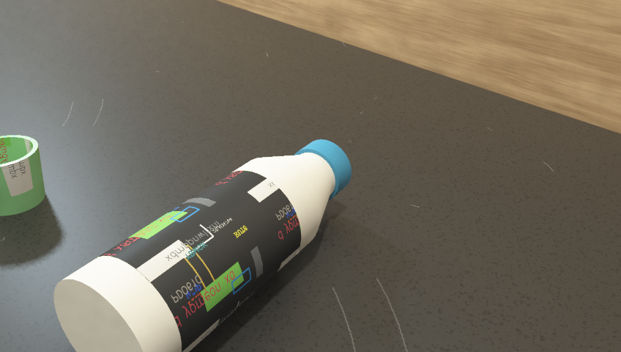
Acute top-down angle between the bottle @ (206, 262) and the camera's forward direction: 33°
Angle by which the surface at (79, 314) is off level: 90°
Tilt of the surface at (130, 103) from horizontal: 0°
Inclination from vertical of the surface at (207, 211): 83°
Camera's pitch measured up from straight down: 60°
